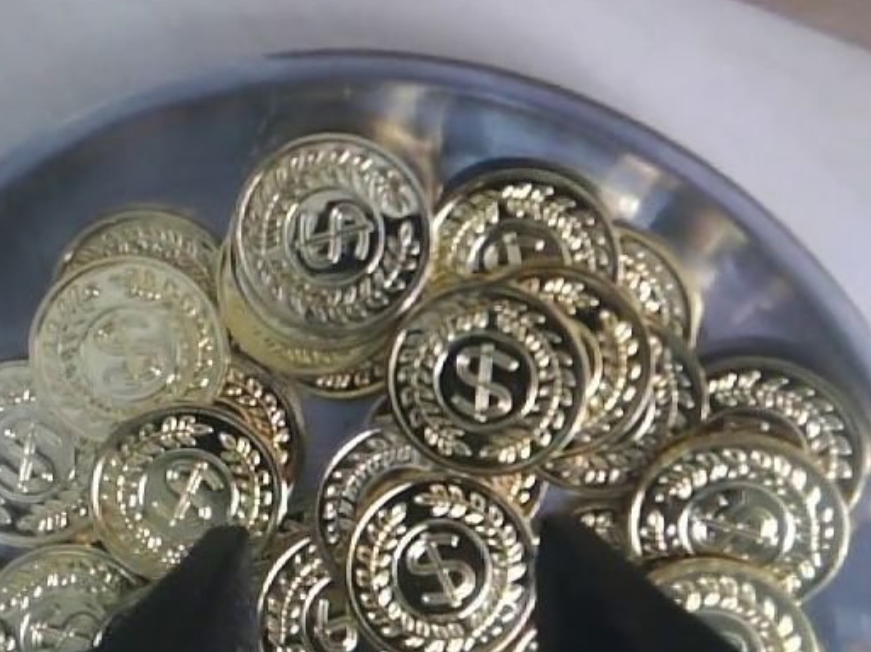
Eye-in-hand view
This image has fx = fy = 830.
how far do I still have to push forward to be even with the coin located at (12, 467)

3.9 centimeters in the pointing direction.

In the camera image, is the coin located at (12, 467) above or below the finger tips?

The coin located at (12, 467) appears above the finger tips in the camera image.

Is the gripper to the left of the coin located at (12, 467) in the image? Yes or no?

no

